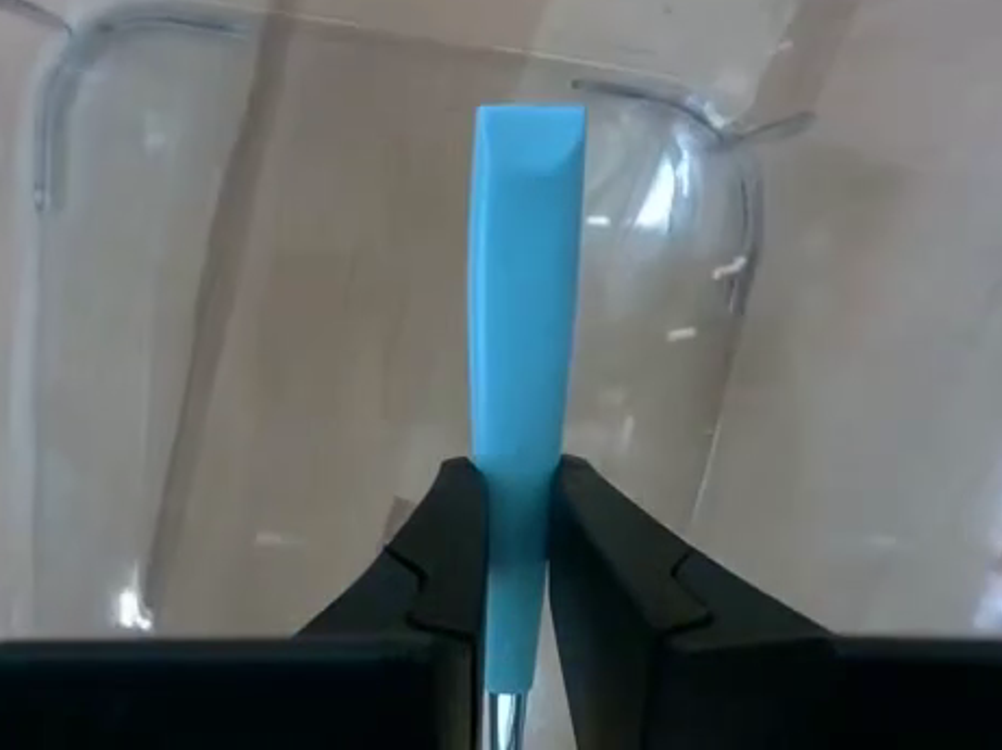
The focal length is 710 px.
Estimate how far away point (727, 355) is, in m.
0.146
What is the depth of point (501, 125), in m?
0.092
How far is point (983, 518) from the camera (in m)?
0.153
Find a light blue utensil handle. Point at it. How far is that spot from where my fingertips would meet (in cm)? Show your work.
Where the fingertips would meet: at (517, 488), depth ≈ 11.0 cm
Light blue utensil handle: at (529, 138), depth ≈ 9.2 cm
Forward = object depth - fingertip depth = 9.2 - 11.0 = -1.8 cm
Right of the fingertips ≈ 0.0 cm
Down from the fingertips ≈ -4.9 cm
Straight-line distance = √(forward² + right² + down²) = √((-1.8)² + 0.0² + (-4.9)²) = 5.2 cm
